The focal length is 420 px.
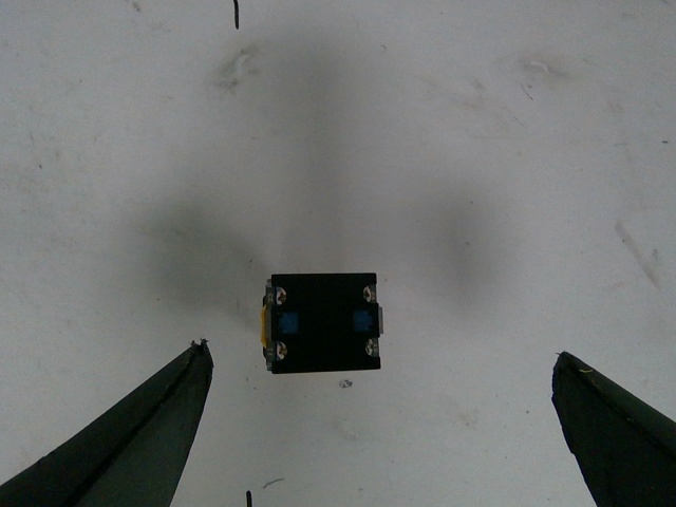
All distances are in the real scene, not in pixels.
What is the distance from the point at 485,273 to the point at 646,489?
0.148 metres

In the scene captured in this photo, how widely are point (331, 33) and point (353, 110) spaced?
47 mm

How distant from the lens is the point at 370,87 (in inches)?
8.93

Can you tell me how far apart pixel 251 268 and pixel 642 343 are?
208 mm

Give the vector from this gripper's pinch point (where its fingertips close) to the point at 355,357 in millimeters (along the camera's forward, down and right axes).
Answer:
(24, 8, -4)

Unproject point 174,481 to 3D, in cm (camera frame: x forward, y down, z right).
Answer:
(8.6, 4.6, -3.4)

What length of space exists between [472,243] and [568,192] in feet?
0.218

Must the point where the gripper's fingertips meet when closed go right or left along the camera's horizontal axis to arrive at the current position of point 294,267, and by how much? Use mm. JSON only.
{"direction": "left", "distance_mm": 31}

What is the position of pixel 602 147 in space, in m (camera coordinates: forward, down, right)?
(0.241, -0.065, 0.152)

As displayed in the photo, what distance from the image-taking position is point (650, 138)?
0.247 metres

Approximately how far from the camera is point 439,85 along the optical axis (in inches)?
9.18

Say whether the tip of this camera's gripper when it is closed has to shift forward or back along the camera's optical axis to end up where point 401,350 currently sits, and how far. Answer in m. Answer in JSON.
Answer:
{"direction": "forward", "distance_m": 0.101}

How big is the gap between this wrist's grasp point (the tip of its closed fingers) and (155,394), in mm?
49

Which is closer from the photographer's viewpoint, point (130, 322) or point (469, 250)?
point (130, 322)

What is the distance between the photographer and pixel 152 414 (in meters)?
0.075

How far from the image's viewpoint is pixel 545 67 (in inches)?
9.68

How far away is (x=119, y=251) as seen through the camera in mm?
192

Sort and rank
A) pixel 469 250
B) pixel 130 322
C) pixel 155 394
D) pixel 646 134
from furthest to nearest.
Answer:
pixel 646 134 → pixel 469 250 → pixel 130 322 → pixel 155 394

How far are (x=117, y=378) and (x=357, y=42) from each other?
0.682 feet

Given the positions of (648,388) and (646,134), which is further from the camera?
(646,134)

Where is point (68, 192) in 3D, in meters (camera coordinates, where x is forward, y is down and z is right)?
(0.194, -0.031, -0.126)

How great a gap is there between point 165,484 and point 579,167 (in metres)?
0.249

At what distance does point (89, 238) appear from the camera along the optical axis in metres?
0.192

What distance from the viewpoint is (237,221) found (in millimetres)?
203

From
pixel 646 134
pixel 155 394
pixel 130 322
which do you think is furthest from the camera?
pixel 646 134

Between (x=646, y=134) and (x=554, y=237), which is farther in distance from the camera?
(x=646, y=134)

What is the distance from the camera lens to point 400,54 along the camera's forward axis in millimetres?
234
